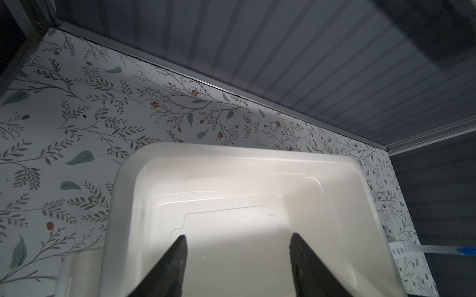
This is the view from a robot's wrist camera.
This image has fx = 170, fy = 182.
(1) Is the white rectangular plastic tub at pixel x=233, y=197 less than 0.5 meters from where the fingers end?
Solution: Yes.
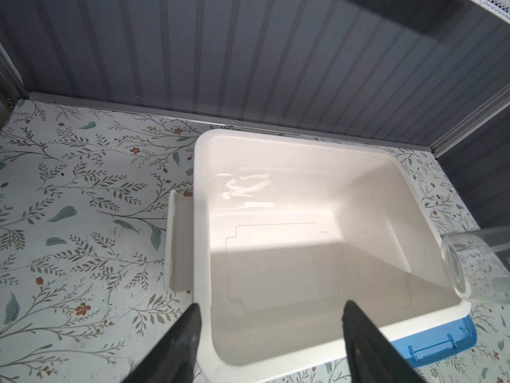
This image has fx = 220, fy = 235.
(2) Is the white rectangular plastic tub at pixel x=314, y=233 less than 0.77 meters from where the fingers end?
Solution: Yes.
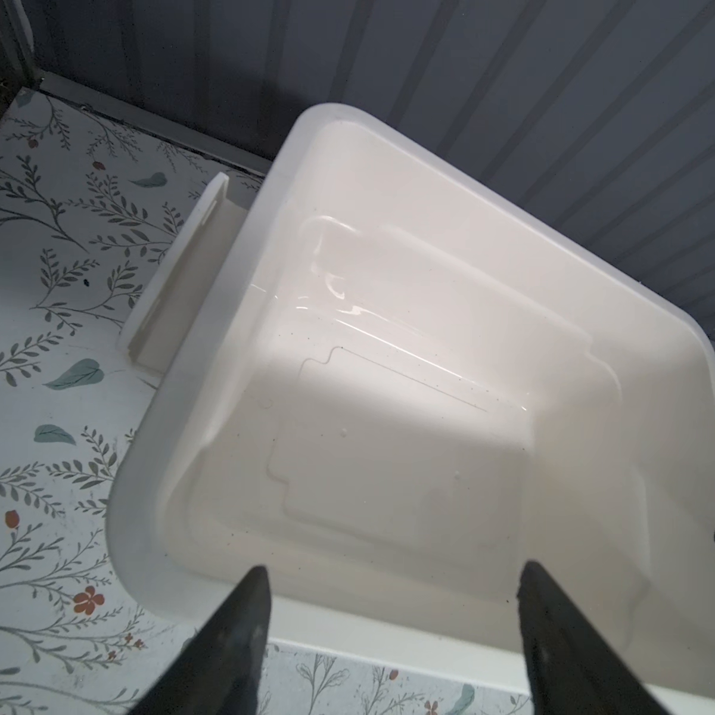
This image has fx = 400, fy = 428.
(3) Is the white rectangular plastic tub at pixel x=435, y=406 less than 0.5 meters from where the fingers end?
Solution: Yes.
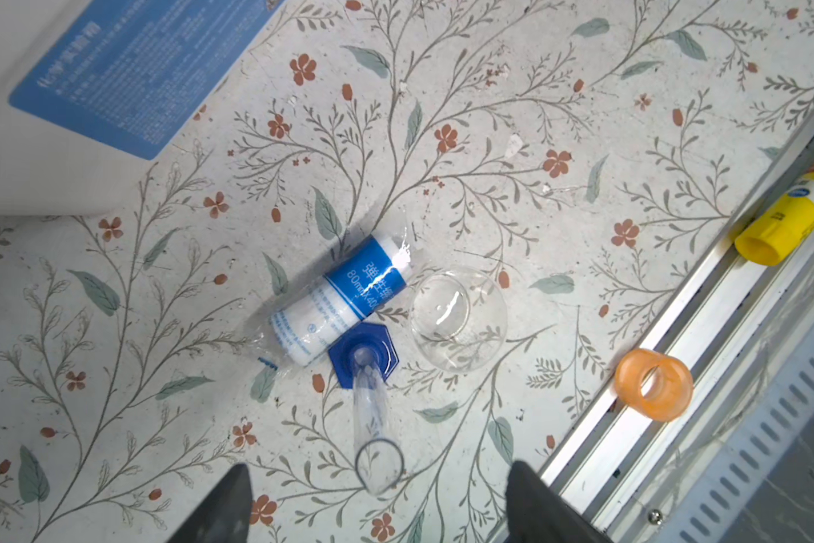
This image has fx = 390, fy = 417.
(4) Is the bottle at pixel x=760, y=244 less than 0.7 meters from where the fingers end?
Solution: Yes.
